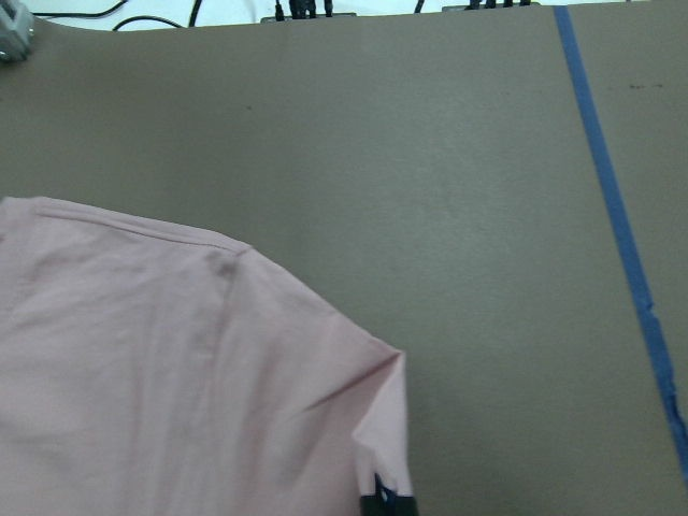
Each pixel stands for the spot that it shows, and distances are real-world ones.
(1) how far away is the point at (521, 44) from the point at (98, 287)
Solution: 310 millimeters
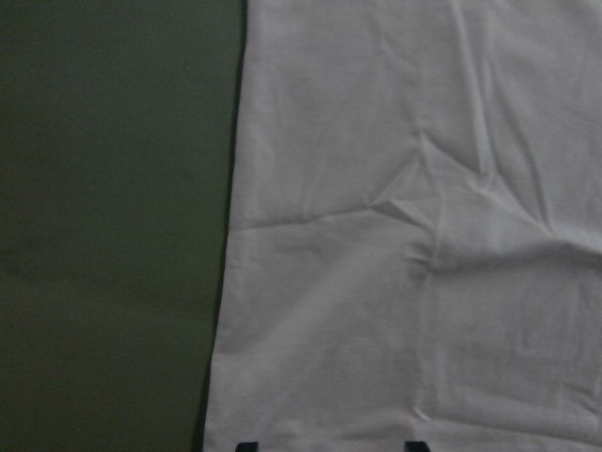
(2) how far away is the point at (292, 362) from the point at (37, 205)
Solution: 135 millimeters
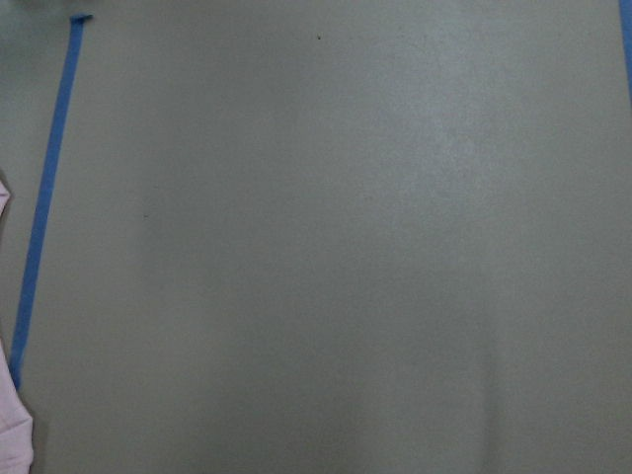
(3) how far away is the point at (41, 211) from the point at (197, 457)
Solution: 196 millimeters
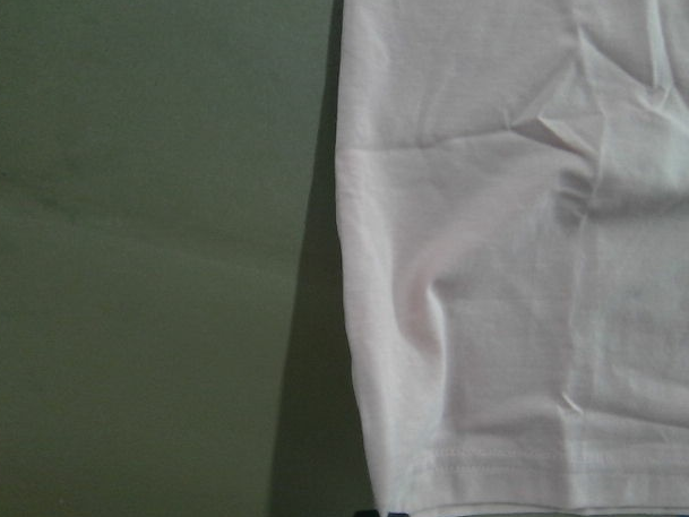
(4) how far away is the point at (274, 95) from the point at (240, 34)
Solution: 24 millimeters
